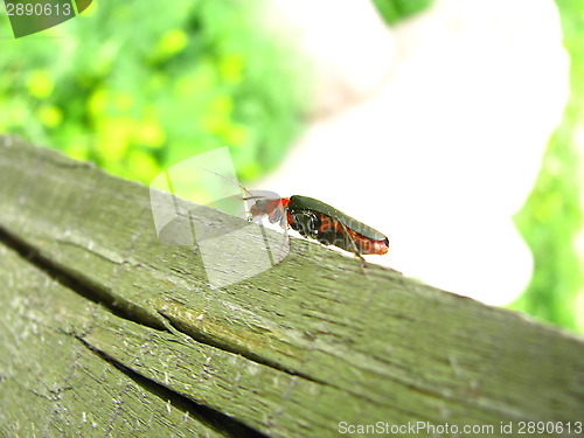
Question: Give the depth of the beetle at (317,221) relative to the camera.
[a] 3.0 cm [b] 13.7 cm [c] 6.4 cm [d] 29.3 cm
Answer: c

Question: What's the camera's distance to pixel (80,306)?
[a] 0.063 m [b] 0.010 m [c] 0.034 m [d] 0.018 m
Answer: a

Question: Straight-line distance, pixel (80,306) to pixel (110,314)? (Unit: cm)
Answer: 0.4 cm

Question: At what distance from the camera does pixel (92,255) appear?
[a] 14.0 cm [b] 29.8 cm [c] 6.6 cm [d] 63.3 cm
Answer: c

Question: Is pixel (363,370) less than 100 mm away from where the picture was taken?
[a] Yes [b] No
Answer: a

